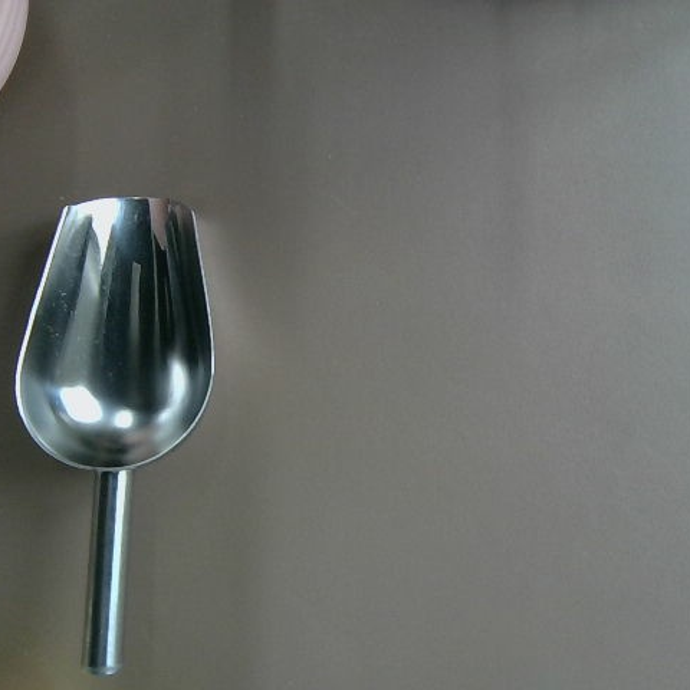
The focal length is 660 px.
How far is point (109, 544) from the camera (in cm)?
32.5
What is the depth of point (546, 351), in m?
0.374
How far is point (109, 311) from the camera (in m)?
0.353
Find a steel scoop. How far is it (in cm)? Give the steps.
Location: (117, 345)
Opposite edges: (18, 406), (173, 448)
Span in the image = sqrt((173 - 18)**2 + (448 - 406)**2) = 161 px
Physical span ~ 8.0 cm
Distance from the camera = focal length * physical span / span in the image = 660 * 8.0 / 161 = 32.8 cm
